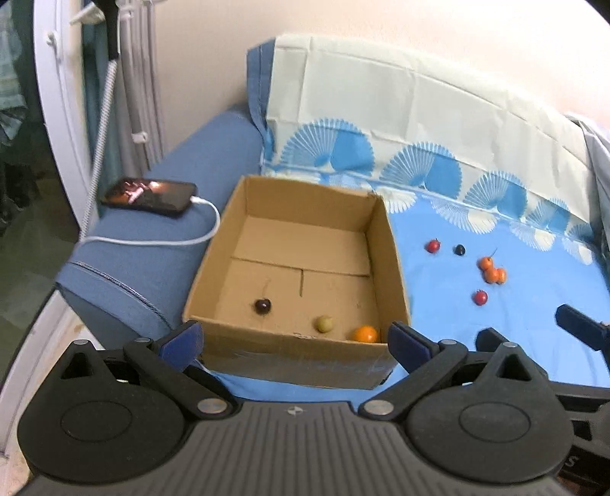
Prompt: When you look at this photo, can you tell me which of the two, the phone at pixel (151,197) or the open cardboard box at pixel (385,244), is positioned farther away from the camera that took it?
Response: The open cardboard box

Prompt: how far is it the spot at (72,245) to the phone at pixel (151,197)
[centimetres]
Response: Around 96.4 cm

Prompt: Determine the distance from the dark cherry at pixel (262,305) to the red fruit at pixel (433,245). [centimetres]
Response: Around 42.7 cm

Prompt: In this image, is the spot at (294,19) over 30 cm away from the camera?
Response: Yes

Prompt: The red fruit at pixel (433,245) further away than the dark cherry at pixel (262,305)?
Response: Yes

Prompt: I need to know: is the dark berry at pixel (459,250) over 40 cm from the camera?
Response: Yes

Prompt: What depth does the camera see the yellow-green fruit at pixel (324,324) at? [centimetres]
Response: Around 42.1 cm

